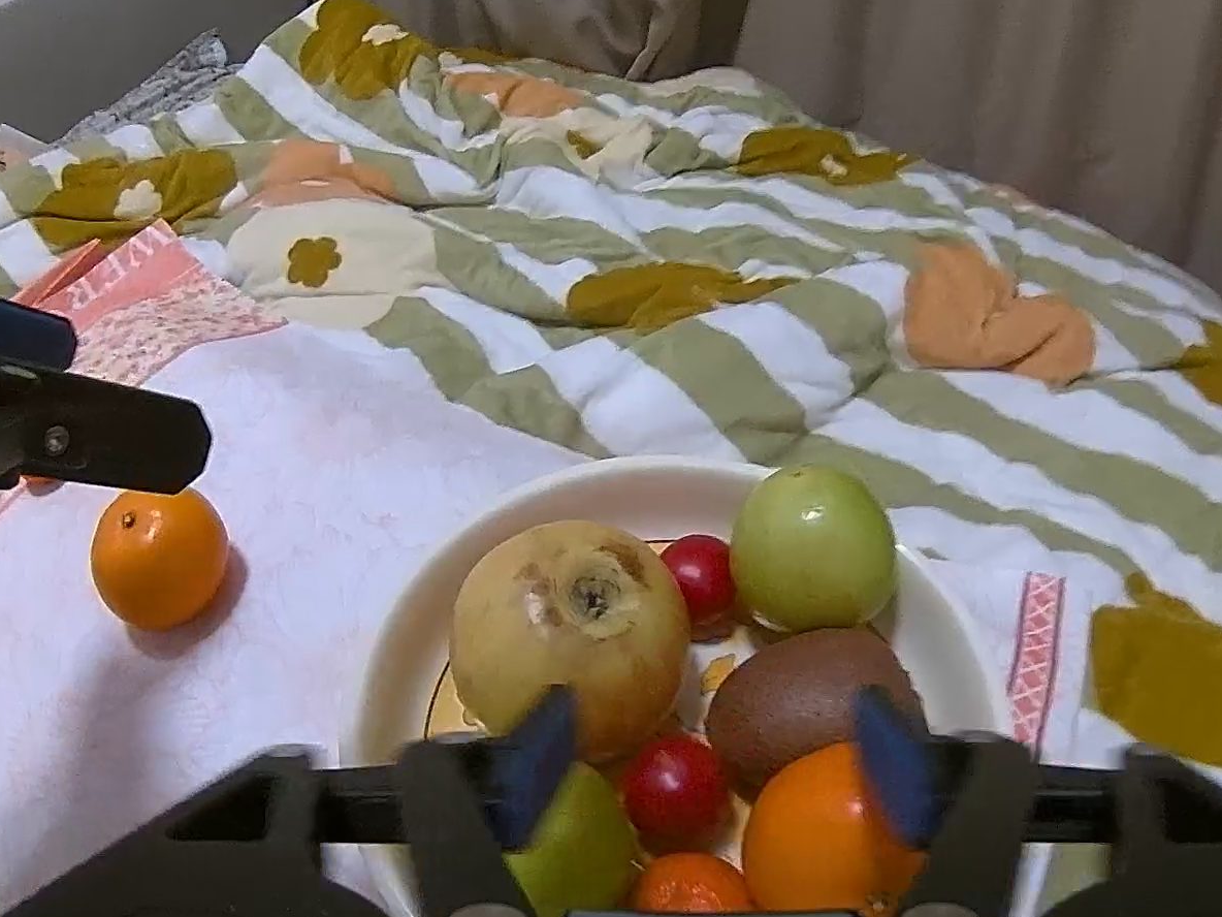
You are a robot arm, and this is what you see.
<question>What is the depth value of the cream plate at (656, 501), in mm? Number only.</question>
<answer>281</answer>
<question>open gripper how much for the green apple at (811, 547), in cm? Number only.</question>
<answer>5.1</answer>
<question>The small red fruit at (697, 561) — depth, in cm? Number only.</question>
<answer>25.9</answer>
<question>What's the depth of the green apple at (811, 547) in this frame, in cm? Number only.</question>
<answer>23.2</answer>
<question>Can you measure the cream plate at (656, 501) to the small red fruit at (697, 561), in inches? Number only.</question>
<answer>1.3</answer>
